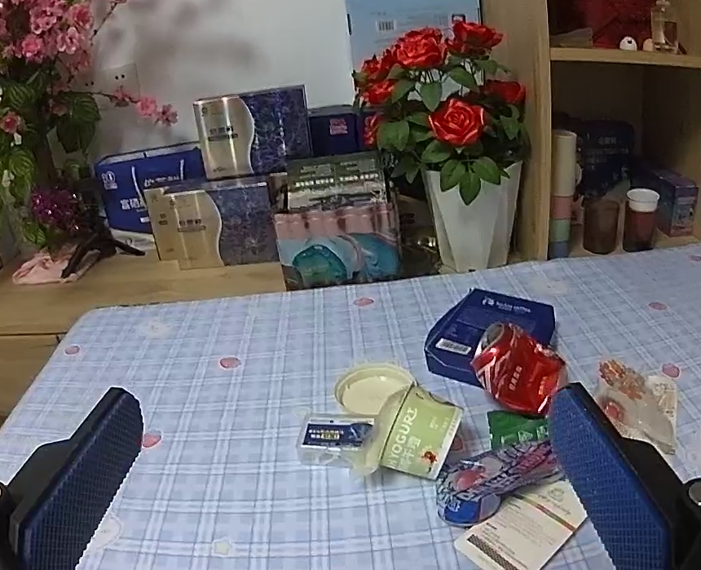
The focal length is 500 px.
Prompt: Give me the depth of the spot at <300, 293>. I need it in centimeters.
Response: 80.5

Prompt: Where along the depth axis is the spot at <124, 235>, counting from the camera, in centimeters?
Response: 108.0

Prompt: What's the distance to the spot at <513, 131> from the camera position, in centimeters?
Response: 71.4

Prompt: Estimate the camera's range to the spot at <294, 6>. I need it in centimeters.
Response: 94.9

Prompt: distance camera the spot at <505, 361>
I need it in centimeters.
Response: 48.4

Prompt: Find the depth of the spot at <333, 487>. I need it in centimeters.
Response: 44.8

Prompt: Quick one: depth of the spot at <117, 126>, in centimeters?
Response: 106.2

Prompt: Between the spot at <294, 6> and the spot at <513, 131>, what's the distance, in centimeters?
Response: 56.7

